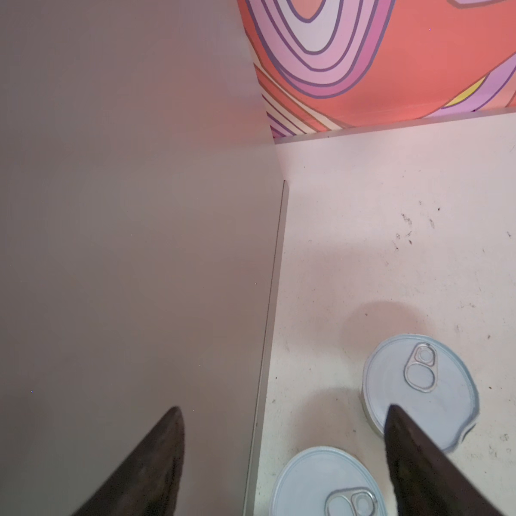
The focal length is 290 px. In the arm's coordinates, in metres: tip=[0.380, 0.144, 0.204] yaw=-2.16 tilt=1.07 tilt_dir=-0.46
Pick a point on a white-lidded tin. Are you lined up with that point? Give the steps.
White-lidded tin: pixel (417, 377)
Going straight down, the gripper lands at: (320, 443)
Offset right in the image ≈ 0.074 m
Offset up in the image ≈ 0.037 m
Image right, in the arm's axes = (cos(yaw), sin(yaw)) = (cos(-2.16), sin(-2.16)) = (-0.556, -0.831)
Image up, in the arm's axes = (-sin(yaw), cos(yaw)) = (0.831, -0.556)
Move = offset right * image right + offset up * image up = 0.074 * (-0.556, -0.831) + 0.037 * (0.831, -0.556) = (-0.010, -0.082) m
Goal = tip + move = (0.380, 0.144) + (-0.010, -0.082) = (0.370, 0.062) m
Length of the move = sqrt((-0.010)^2 + (-0.082)^2) = 0.083 m
Lined up (within 0.02 m)? 0.083 >= 0.02, so no
